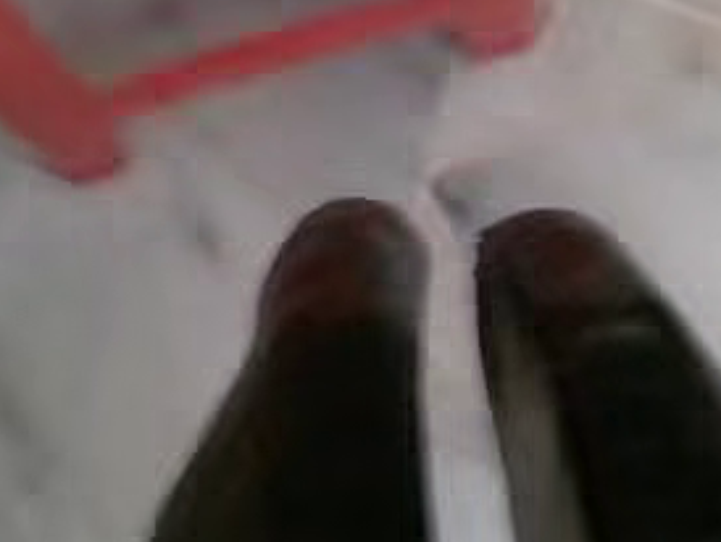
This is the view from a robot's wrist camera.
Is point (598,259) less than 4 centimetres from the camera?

No.

